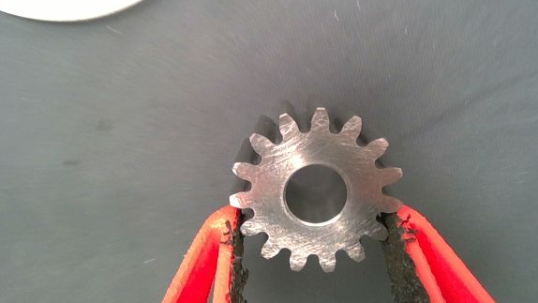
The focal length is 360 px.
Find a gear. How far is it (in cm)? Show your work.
Location: (318, 146)
Endpoints: (313, 253), (318, 108)
Apparent size = sqrt((318 - 313)^2 + (253 - 108)^2) = 145 px
Real size ≈ 3.6 cm
Depth = focal length * real size / apparent size = 360 * 3.6 / 145 = 8.9 cm
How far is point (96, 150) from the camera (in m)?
0.145
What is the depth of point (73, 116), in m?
0.142
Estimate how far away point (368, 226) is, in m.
0.087
